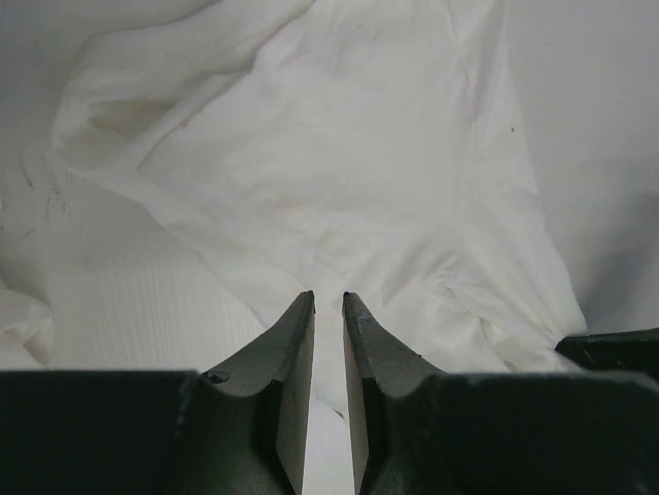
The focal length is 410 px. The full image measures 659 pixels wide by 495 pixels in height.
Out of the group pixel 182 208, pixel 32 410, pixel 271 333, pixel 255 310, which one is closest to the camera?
pixel 32 410

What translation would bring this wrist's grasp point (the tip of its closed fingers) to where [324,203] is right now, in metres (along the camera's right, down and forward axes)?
(-0.003, -0.049, 0.110)

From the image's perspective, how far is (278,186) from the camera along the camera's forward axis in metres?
0.247

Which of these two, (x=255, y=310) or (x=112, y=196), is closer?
(x=112, y=196)

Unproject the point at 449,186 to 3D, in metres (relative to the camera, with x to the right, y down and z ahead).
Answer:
(0.082, -0.047, 0.282)

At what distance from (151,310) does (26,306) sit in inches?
2.52

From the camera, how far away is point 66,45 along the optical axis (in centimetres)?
19.6

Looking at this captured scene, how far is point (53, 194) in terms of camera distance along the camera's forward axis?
21.3cm

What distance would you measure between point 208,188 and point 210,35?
0.266 ft

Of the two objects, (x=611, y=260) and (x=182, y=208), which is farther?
(x=611, y=260)

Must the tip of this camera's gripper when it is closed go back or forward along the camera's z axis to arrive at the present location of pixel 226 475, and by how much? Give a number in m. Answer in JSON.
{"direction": "back", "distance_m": 0.106}

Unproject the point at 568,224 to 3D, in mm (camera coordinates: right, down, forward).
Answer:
(193, -24, 325)

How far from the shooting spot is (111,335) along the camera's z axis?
24.6 cm

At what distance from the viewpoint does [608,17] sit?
0.277m

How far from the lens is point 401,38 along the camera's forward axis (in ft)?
0.791

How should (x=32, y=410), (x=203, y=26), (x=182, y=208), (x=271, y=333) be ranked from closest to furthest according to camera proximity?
(x=32, y=410) → (x=271, y=333) → (x=203, y=26) → (x=182, y=208)

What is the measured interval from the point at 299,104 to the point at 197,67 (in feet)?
0.192

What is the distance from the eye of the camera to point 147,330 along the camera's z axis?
251 mm

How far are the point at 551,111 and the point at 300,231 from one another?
0.657ft

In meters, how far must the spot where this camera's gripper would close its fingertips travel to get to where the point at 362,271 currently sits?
0.135

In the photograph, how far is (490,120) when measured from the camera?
275mm

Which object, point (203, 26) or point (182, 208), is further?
point (182, 208)

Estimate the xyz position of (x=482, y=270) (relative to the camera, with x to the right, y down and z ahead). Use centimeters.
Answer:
(11.7, 1.3, 31.3)

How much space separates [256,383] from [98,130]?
199 mm

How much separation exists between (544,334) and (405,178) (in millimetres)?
194

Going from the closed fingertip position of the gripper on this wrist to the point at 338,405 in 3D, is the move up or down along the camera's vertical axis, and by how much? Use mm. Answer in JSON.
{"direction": "down", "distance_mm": 94}

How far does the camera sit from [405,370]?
0.255 feet
